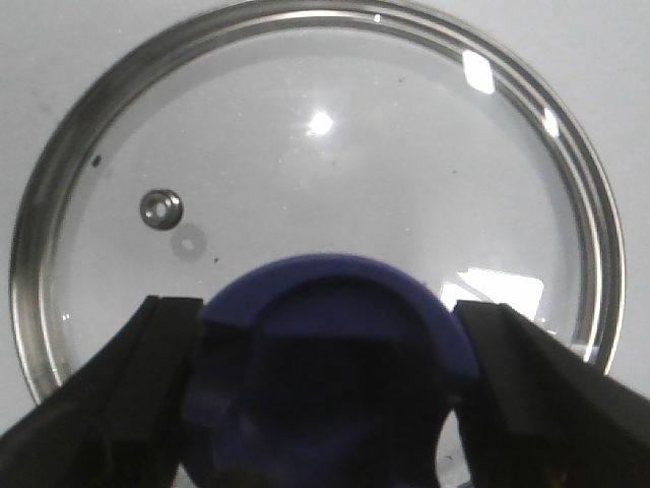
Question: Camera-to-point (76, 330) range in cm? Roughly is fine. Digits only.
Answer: 15

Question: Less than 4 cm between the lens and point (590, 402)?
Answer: no

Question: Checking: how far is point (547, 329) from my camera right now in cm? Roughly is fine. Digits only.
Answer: 16

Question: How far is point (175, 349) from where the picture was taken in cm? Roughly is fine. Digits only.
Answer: 9

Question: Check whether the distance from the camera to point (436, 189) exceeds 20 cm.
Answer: no

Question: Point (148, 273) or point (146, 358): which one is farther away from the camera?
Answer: point (148, 273)

